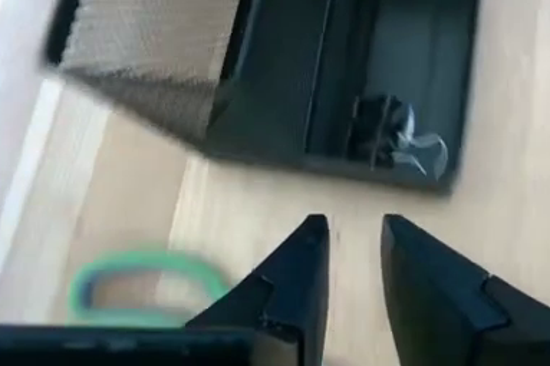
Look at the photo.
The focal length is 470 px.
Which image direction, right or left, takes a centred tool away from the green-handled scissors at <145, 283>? Right.
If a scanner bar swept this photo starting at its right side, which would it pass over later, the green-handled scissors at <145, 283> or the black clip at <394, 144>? The green-handled scissors.
